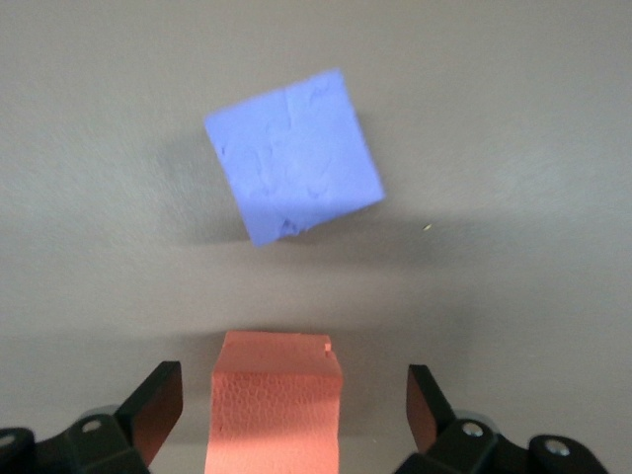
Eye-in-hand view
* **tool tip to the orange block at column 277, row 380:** 0.3 inches
